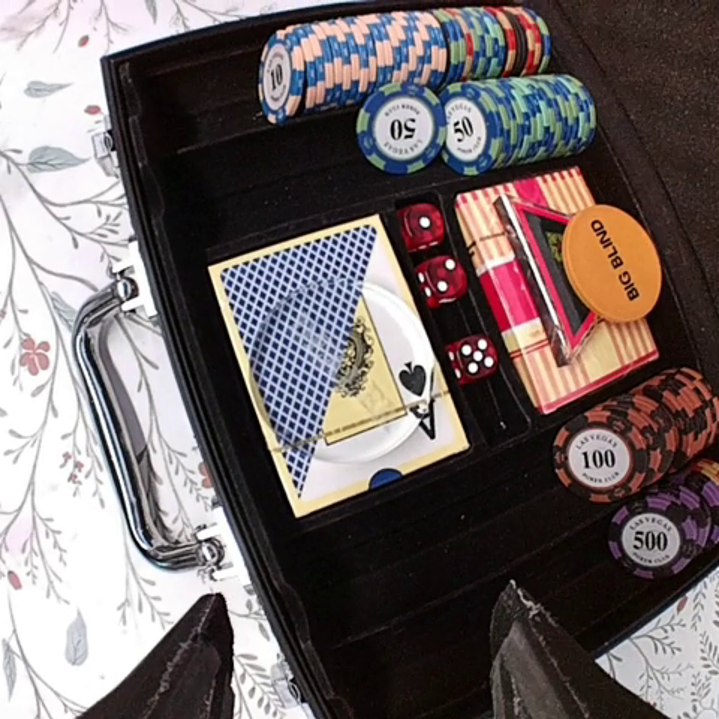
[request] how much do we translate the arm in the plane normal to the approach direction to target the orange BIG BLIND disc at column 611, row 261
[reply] 9.9 cm right, 4.4 cm up
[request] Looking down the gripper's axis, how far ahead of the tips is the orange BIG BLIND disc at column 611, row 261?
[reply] around 11.6 cm
